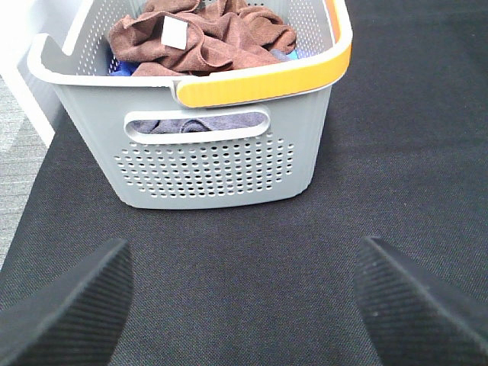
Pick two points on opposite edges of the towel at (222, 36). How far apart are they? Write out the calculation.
True span ≈ 24.7 cm
Edges: (109, 38), (295, 36)
Span in the image = √((295 - 109)² + (38 - 36)²) = 186 px
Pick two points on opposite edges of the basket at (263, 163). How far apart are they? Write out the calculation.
True span ≈ 21.7 cm
Edges: (63, 104), (327, 104)
Span in the image = 327 - 63 = 264 px
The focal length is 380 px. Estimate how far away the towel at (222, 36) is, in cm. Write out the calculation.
Distance = focal length × true span / span in the image = 380 × 24.7 / 186 = 50.5 cm
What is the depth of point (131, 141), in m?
0.331
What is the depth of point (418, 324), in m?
0.084
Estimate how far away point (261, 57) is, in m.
0.459
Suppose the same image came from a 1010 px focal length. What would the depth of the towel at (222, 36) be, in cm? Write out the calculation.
Distance = focal length × true span / span in the image = 1010 × 24.7 / 186 = 134.1 cm
